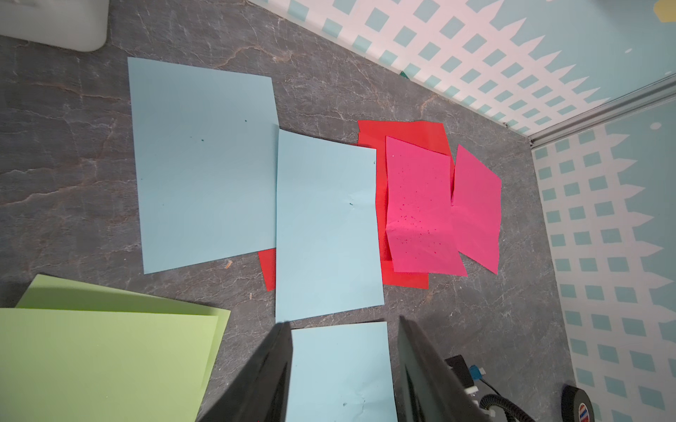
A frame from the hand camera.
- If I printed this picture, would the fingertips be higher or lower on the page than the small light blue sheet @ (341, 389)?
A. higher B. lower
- A
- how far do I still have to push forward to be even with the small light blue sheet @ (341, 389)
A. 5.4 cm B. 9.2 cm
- B
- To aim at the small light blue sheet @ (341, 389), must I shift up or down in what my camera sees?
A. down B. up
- A
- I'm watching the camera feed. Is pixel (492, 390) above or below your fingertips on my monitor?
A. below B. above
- A
